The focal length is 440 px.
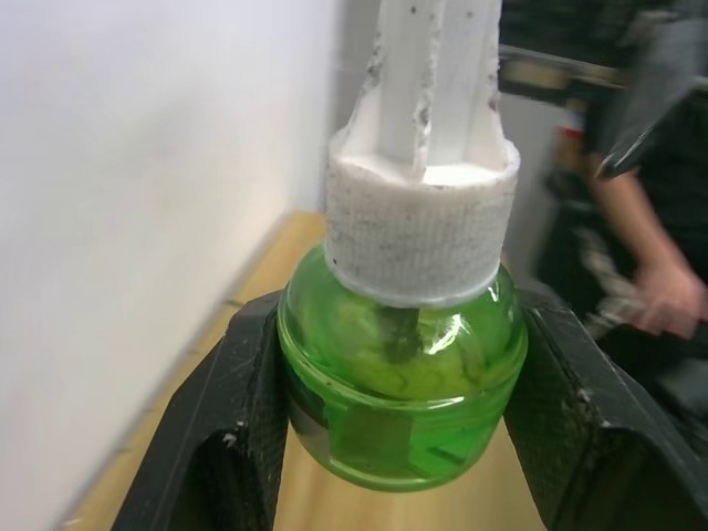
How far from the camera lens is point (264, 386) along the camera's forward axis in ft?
0.209

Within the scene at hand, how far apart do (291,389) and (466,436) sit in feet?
0.094

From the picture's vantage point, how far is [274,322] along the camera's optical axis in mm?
73

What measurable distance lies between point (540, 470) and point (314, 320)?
0.138 ft

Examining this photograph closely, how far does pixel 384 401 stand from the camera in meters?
0.063

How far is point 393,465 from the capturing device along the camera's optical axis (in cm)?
6.9

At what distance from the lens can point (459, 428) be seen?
6.7cm

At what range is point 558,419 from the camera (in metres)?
0.063

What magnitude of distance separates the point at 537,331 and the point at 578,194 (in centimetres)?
90.3

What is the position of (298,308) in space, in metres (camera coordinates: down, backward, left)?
(0.007, -0.068, 0.008)

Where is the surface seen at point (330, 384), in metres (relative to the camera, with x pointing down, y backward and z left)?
(0.018, -0.064, 0.003)

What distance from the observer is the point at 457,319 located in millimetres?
62

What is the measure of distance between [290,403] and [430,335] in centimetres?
2.8

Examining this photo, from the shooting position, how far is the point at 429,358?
0.202 feet

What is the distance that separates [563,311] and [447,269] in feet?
0.096

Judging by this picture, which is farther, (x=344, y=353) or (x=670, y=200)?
(x=670, y=200)

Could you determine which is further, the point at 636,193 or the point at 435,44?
the point at 636,193

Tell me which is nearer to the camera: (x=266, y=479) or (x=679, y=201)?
(x=266, y=479)

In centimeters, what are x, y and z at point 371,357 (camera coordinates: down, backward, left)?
(1.3, -6.2, -0.3)

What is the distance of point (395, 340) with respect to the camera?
2.40 inches

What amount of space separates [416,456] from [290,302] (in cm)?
3.1
